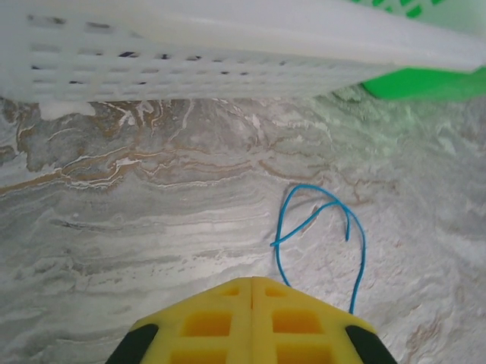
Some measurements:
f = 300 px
<question>How far away does the green basket at pixel column 407, row 83 sit from the point where this was shot?</question>
<answer>About 24 centimeters.</answer>
<question>My hand camera: how far up or down to the green basket at pixel column 407, row 83 from my aim?</question>
<answer>Estimate: 4 centimeters up.</answer>
<question>Is the gripper's aim off the white basket at pixel column 73, row 49 by no more than 5 centimeters?</question>
<answer>No</answer>
<question>Suppose you drive the end effector forward by 3 centimeters. Would you still come up short of the white basket at pixel column 73, row 49?</question>
<answer>No</answer>
